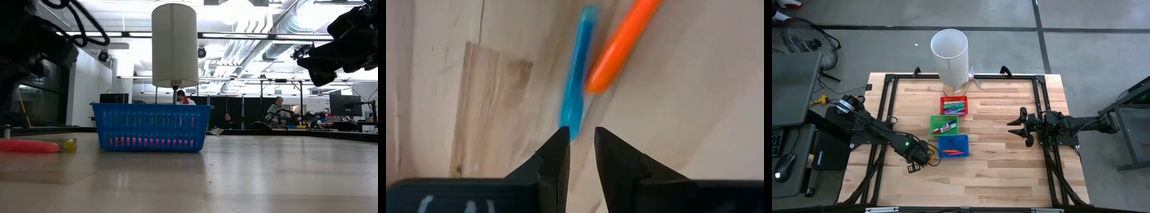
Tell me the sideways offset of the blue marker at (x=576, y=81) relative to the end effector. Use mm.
left: 4
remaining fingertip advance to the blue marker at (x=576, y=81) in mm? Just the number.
31
